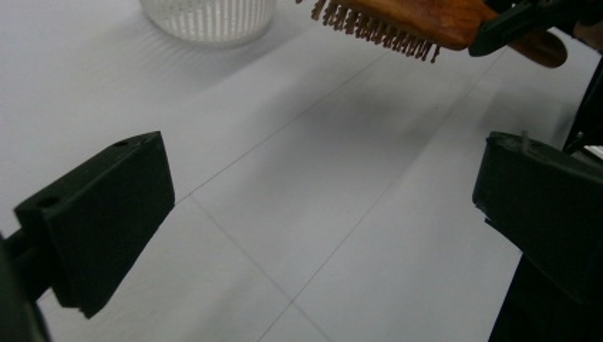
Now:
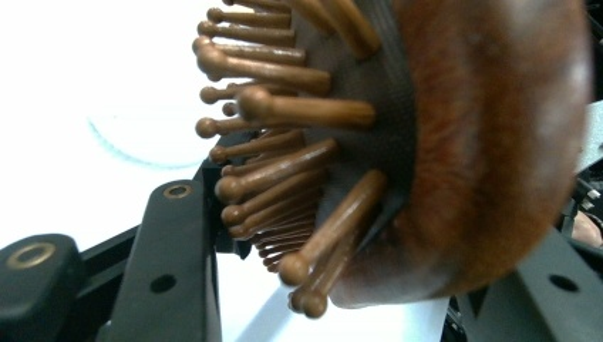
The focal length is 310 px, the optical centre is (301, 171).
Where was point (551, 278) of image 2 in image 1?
moved
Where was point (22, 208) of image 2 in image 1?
[113, 88]
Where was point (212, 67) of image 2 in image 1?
moved
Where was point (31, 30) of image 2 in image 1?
out of view
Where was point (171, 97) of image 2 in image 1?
out of view
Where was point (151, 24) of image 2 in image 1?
out of view
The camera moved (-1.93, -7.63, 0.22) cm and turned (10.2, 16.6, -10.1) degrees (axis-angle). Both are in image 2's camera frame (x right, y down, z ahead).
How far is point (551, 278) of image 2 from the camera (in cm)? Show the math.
Same point in image 1: it moved, so can't triangulate
Estimated depth ≈ 6.0 cm
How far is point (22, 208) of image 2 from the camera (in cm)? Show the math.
Same point in image 1: (113, 88)
Lens distortion: small
With the camera's turn undone = (113, 88) rotated by (-10.2, -16.6, 10.1) degrees = (-8, 85)
Shift in y = 85 − 208 = -123 px
Pixels from centre = 85 − 171 = -86 px
Depth = (focal length × move down − pixels from centre × move ahead) / shift = (310 × (-7.63) − (-86) × 0.22) / (-123) = (-2365.3 − (-18.92)) / (-123) = -2346.38 / (-123) = 19.1 cm
